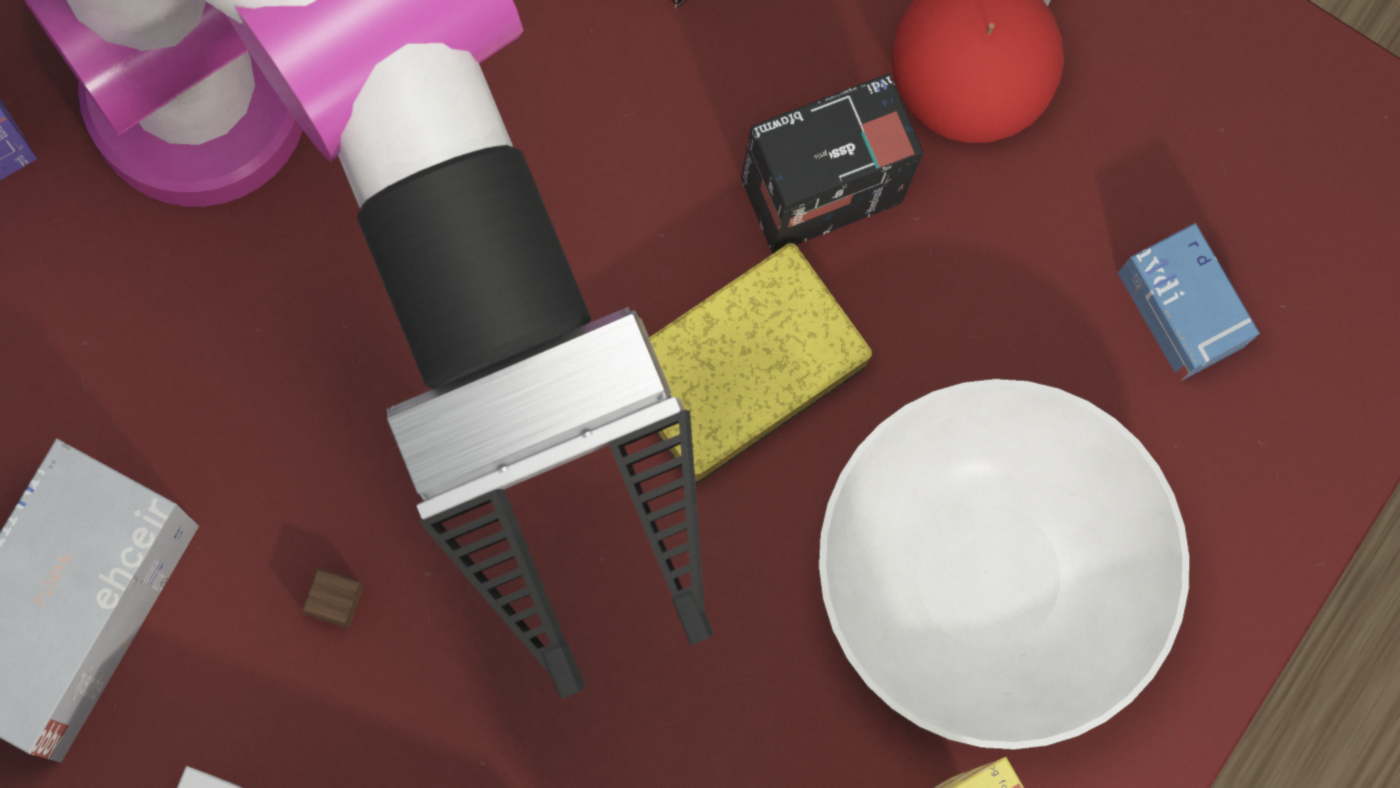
Taking depth into account, pixel <1001, 299> and the bowl seen at <1004, 564> are 0.13 m apart.
Taking depth into account, the sponge seen at <756, 357> and the cube seen at <332, 598> are 0.23 m apart.
Taking depth into account, the box seen at <1187, 302> and pixel <439, 534> are 0.44 m apart.
Taking depth into account, pixel <81, 37> and pixel <1121, 467> are 0.51 m apart.
Taking depth into account, pixel <433, 312> and pixel <846, 125> are 0.31 m apart.
The camera is separated from the cube seen at <332, 598> by 1.29 m.
